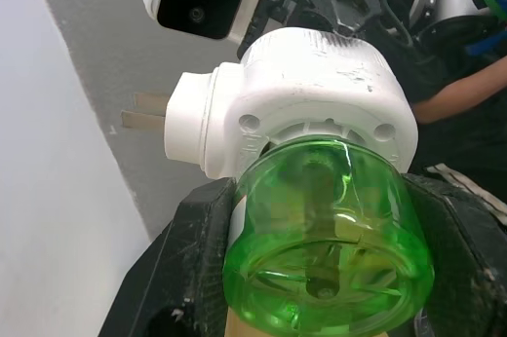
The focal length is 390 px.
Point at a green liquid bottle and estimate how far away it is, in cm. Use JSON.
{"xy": [329, 265], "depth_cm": 7.4}
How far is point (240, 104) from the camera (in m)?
0.10
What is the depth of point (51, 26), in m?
0.59
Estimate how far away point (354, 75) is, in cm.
10.4
